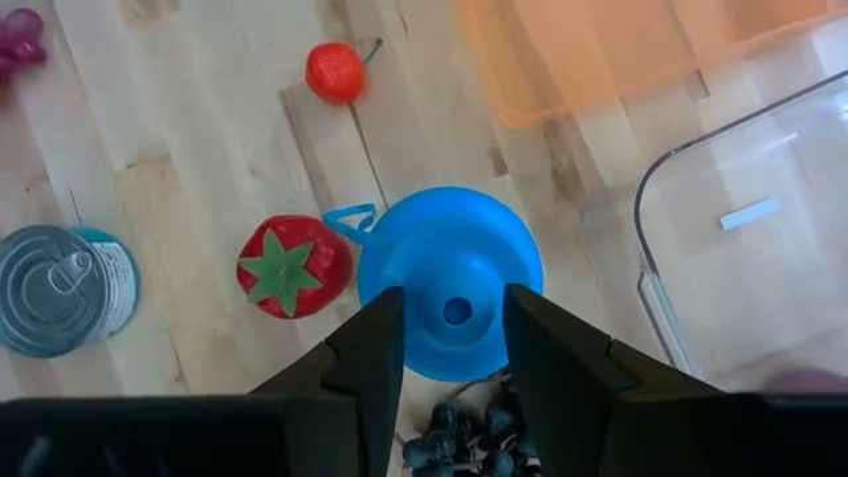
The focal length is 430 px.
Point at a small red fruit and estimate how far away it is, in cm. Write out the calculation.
Position in the image: (334, 61)
Edge pixels: (335, 43), (335, 102)
Apparent span = 102 - 43 = 59 px
True span ≈ 3.6 cm
Depth = focal length × true span / apparent span = 430 × 3.6 / 59 = 26.2 cm
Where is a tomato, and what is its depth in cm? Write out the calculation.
Position in the image: (296, 260)
Edge pixels: (253, 234), (332, 300)
Apparent span = √((332 - 253)² + (300 - 234)²) = 103 px
True span ≈ 5.8 cm
Depth = focal length × true span / apparent span = 430 × 5.8 / 103 = 24.2 cm
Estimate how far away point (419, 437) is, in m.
0.269
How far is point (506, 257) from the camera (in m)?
0.113
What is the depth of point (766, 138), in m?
0.287
